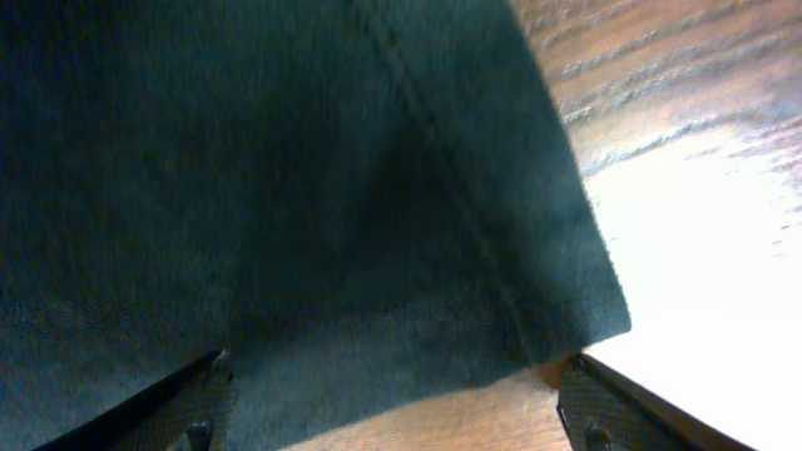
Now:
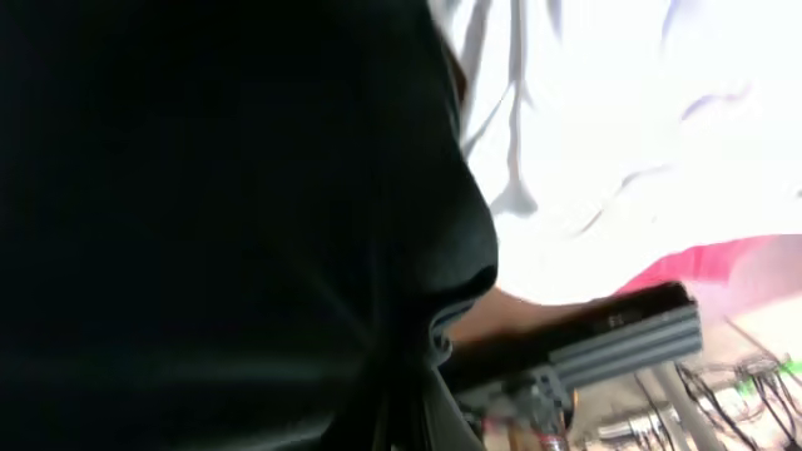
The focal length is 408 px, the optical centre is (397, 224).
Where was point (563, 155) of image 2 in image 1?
out of view
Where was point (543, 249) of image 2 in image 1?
out of view
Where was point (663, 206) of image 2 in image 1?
out of view
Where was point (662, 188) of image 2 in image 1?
out of view
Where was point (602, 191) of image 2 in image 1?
out of view
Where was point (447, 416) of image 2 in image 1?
on the gripper
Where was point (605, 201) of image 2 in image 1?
out of view
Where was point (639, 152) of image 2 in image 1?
out of view
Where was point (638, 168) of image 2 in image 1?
out of view
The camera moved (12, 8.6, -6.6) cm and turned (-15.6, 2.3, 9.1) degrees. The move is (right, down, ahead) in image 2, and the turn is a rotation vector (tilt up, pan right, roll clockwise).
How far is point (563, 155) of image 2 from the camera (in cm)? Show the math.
Same point in image 1: out of view, so can't triangulate
Depth by eye ≈ 16.9 cm
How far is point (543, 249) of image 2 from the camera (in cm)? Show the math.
Same point in image 1: out of view, so can't triangulate
Depth by eye ≈ 22.4 cm
